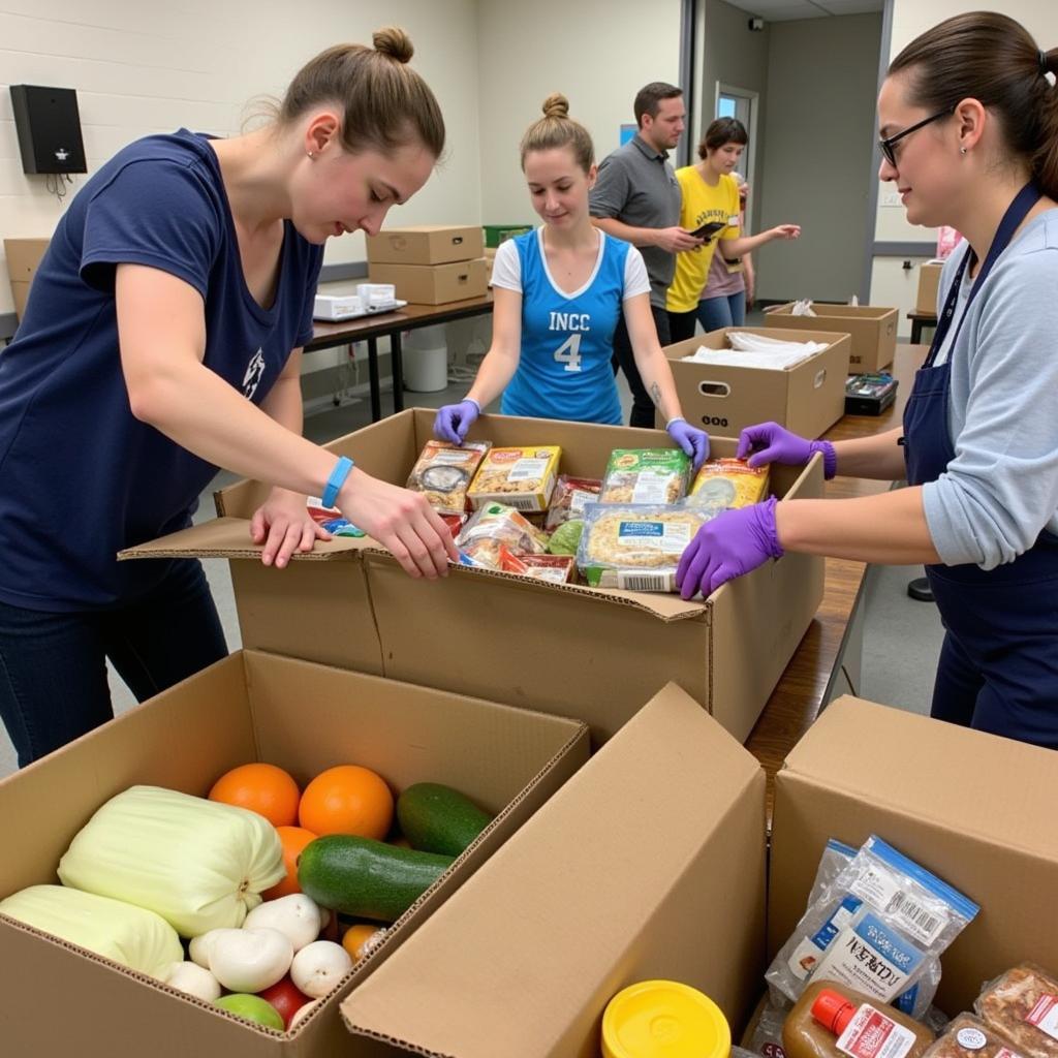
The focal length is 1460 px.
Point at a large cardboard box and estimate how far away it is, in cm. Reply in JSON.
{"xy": [516, 610], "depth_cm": 173.5}
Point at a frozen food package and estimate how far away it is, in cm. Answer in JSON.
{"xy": [875, 930], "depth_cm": 148.4}
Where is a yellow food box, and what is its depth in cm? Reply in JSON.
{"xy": [517, 477], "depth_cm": 227.5}
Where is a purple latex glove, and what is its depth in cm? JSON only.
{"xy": [728, 548], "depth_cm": 167.7}
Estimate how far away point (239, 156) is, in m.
1.816
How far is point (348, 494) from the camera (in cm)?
169.6
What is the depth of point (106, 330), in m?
1.772
